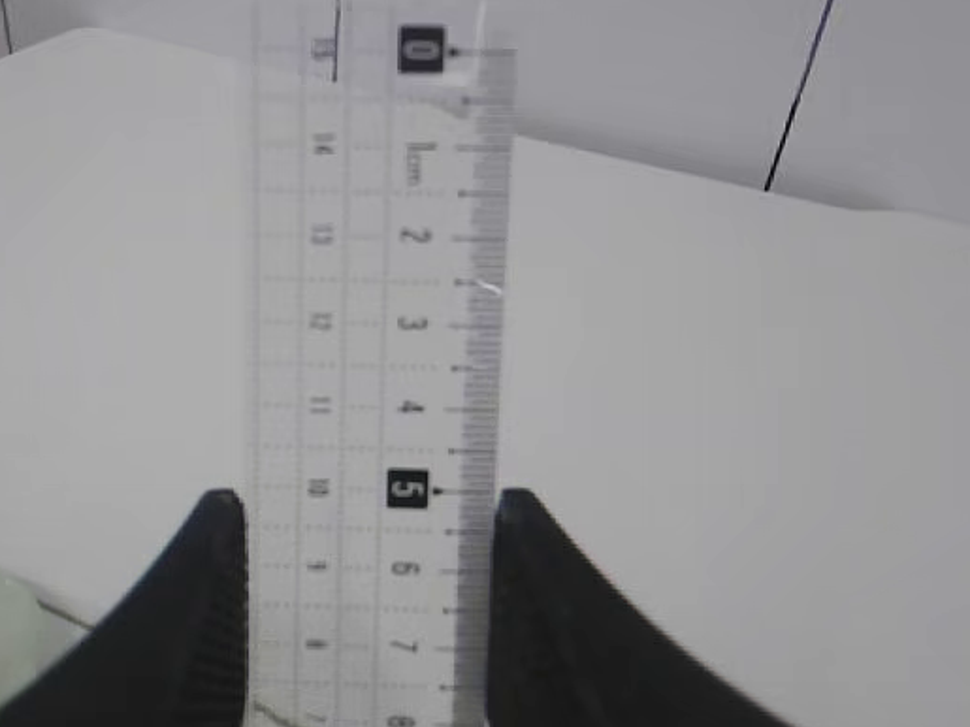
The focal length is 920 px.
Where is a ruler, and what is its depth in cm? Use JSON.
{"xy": [381, 112], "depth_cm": 10.6}
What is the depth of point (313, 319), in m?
0.11
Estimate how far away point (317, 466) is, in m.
0.12
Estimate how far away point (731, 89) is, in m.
0.75
